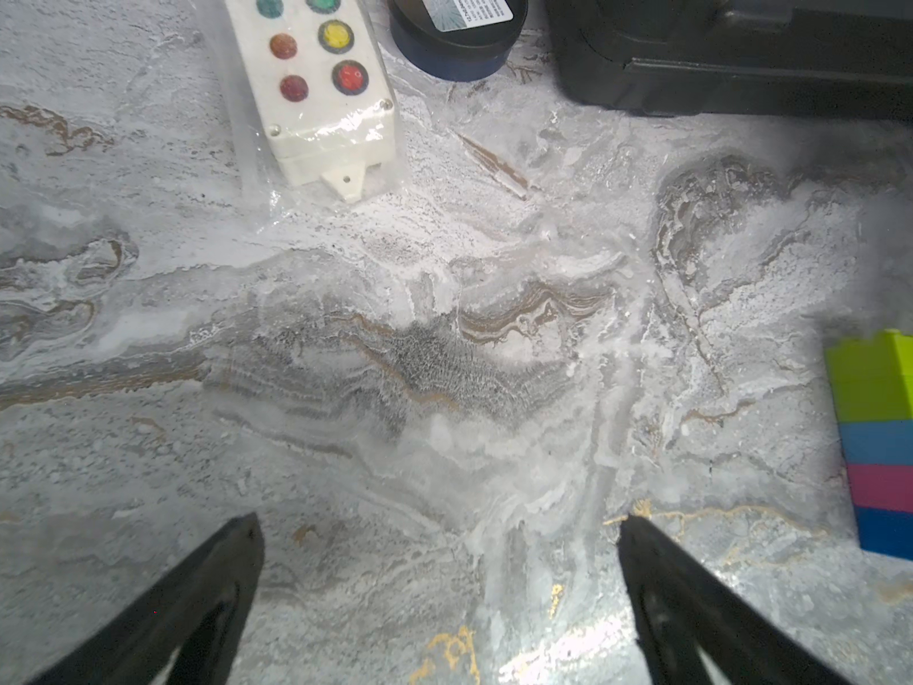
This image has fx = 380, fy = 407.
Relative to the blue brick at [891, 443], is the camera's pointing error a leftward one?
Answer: yes
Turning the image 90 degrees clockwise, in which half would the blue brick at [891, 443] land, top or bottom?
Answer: bottom
